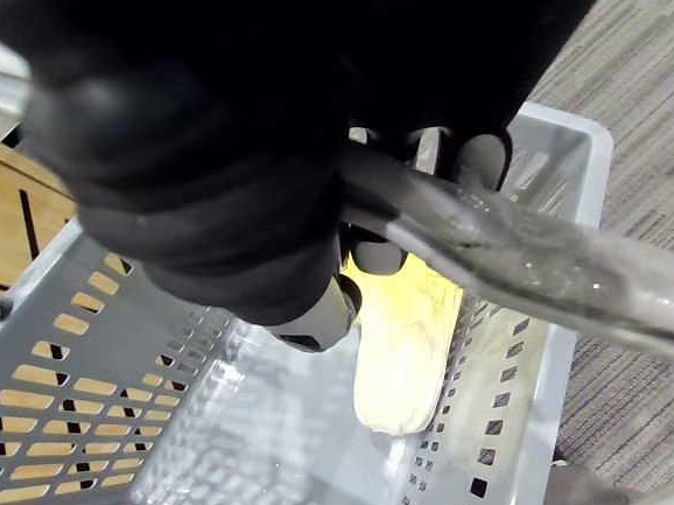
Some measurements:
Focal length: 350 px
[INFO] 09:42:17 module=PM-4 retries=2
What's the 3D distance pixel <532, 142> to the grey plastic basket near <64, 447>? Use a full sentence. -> From pixel <532, 142> to the grey plastic basket near <64, 447> it is 366 mm.
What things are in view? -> Black robotic hand, grey basket, yellow and white object, shiny tube-like object, carpet, slatted wood
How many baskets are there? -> One
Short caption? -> Black robotic hand reaching into a basket
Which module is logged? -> PM-4
